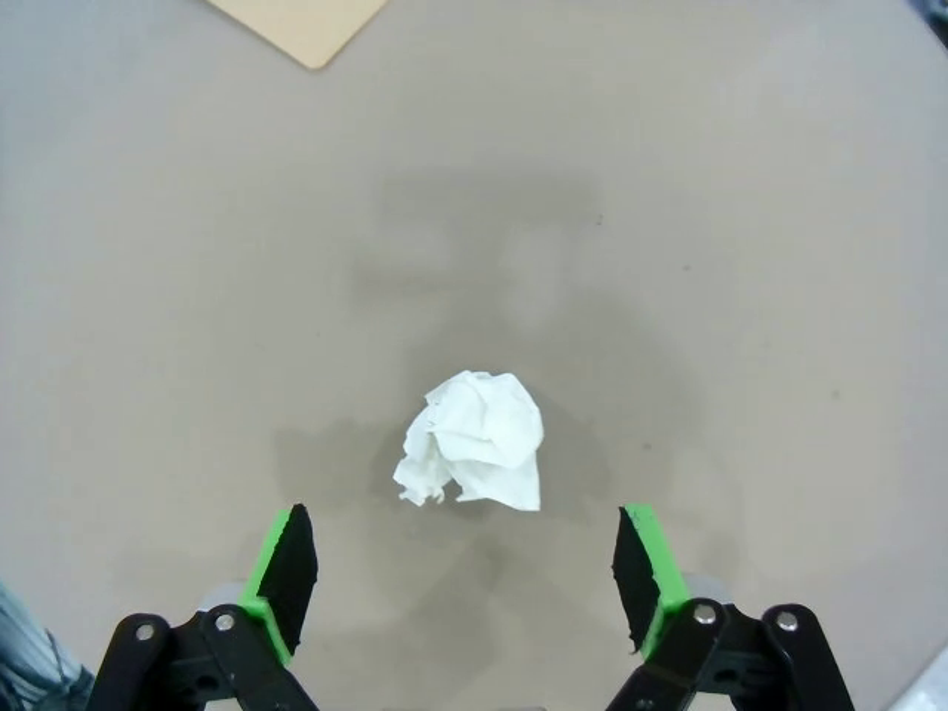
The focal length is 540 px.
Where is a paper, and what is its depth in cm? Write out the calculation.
Position in the image: (476, 436)
Opposite edges: (406, 436), (540, 442)
Apparent span = sqrt((540 - 406)**2 + (442 - 436)**2) = 134 px
Real span ~ 4.5 cm
Depth = focal length * real span / apparent span = 540 * 4.5 / 134 = 18.1 cm
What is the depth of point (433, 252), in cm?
19.2
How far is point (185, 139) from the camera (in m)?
0.19
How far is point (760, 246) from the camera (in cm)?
18.7
